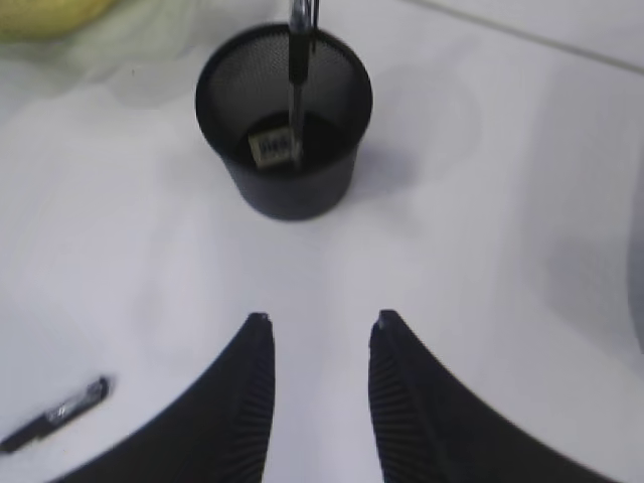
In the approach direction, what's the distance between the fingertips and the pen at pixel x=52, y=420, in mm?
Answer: Approximately 123 mm.
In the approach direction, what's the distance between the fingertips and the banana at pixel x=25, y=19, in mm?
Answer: Approximately 248 mm.
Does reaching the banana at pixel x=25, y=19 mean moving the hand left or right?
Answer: Going by the photo, left.
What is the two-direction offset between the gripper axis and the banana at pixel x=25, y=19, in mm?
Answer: It's 183 mm to the left and 60 mm up.
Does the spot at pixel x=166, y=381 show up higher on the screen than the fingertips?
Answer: No.
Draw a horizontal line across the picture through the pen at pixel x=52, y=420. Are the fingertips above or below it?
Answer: The fingertips appear above the pen at pixel x=52, y=420 in the picture.
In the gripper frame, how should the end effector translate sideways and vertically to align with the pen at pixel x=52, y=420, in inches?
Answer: The alignment correction needed for the pen at pixel x=52, y=420 in the tool frame is 6.1 in to the left and 6.0 in down.
